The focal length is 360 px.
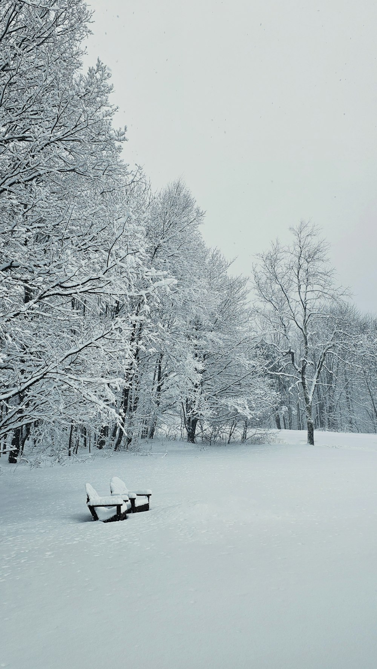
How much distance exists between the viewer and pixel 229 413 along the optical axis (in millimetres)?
17953

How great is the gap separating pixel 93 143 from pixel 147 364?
11160 millimetres

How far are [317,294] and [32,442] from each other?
15207 mm

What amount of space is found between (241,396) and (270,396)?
143 centimetres

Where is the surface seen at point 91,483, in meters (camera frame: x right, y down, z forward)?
(-2.49, 3.81, 9.18)

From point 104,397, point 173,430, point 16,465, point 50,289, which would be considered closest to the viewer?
point 50,289

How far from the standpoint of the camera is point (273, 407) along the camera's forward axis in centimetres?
1945

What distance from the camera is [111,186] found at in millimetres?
7289

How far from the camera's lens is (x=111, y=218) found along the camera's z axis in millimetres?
6746

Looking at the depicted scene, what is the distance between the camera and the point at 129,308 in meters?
14.6

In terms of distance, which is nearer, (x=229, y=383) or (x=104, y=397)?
(x=104, y=397)

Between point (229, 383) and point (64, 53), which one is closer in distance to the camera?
point (64, 53)

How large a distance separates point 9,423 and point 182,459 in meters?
7.86

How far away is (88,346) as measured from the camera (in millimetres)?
6309

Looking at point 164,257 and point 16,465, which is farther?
point 164,257

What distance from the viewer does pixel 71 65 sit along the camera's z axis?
701 centimetres

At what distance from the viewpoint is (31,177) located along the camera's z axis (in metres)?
6.30

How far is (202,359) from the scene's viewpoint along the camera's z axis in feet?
56.9

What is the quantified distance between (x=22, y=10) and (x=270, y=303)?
1610cm

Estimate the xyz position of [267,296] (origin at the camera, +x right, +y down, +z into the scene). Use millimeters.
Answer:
(4363, -2104, 19688)

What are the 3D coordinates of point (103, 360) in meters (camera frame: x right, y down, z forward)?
(-1.62, 0.49, 6.84)

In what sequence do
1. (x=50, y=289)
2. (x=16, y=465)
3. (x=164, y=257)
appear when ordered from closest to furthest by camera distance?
(x=50, y=289)
(x=16, y=465)
(x=164, y=257)

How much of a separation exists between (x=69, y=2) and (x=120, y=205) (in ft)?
11.3
